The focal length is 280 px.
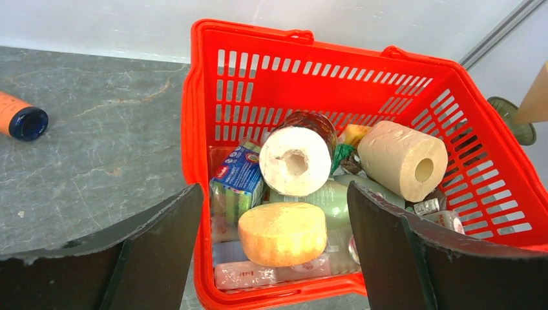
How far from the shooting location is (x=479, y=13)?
669mm

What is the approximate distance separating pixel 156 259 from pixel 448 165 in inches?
20.21

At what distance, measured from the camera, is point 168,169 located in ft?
1.574

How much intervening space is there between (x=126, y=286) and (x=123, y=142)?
471mm

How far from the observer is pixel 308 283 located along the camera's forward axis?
214 mm

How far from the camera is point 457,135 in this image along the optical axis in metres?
0.464

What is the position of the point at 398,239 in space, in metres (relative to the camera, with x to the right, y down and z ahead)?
(0.038, 0.027, 0.088)

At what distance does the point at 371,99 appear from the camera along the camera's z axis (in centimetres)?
50.2

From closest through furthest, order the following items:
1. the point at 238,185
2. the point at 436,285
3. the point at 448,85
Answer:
the point at 436,285 < the point at 238,185 < the point at 448,85

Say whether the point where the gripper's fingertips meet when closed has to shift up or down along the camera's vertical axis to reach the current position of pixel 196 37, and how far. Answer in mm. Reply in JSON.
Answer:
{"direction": "up", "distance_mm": 153}

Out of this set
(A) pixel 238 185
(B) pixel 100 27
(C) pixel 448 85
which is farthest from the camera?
(B) pixel 100 27

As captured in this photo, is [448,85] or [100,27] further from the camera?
[100,27]

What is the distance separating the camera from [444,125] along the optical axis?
48.7 cm

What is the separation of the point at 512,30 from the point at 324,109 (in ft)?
1.943

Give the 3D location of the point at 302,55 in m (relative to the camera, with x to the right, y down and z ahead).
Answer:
(0.033, -0.141, 0.392)

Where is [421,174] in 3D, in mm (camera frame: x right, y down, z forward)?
(238, 31, 465)

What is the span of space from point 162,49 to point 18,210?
0.386 m

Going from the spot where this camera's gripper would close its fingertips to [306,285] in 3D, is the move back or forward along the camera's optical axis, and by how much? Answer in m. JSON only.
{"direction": "forward", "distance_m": 0.063}

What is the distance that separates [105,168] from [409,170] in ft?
1.596

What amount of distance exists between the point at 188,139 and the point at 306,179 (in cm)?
17.3

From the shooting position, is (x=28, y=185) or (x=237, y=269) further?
(x=28, y=185)

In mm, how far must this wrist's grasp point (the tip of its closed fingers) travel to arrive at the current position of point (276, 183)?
236

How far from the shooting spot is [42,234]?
14.92 inches

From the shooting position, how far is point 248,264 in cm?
32.0

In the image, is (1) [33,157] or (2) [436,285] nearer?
(2) [436,285]

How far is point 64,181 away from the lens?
1.381 ft

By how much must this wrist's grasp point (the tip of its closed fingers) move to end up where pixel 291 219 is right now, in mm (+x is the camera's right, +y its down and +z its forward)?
(17, 58, 184)
